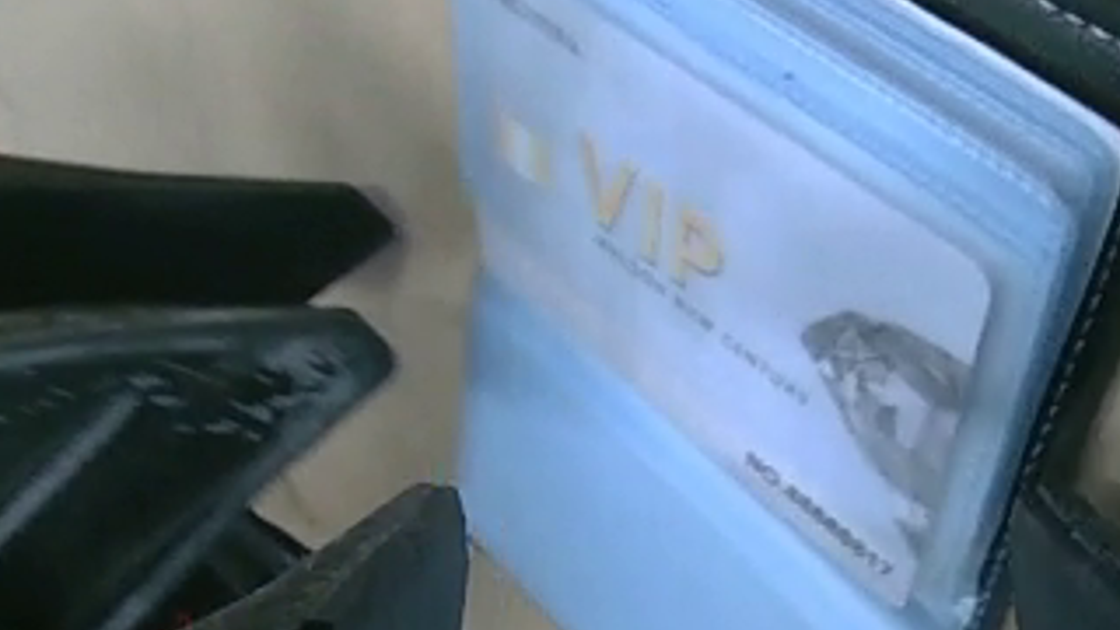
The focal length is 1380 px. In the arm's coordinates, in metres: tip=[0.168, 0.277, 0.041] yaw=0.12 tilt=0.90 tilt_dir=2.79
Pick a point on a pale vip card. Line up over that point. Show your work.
Pale vip card: pixel (775, 306)
Where the gripper would land: (847, 455)
Gap right in the picture ~ -0.011 m
Gap up in the picture ~ 0.016 m
Picture right, in the arm's axes = (cos(yaw), sin(yaw)) = (cos(0.12), sin(0.12)) = (0.993, 0.120)
Picture up, in the arm's axes = (-sin(yaw), cos(yaw)) = (-0.120, 0.993)
Move = gap right * picture right + gap up * picture up = -0.011 * (0.993, 0.120) + 0.016 * (-0.120, 0.993) = (-0.013, 0.015) m
Goal = tip + move = (0.168, 0.277) + (-0.013, 0.015) = (0.155, 0.292) m
Distance to move = sqrt((-0.013)**2 + 0.015**2) = 0.01985 m
Already lined up (within 0.02 m)? 0.01985 < 0.02, so yes
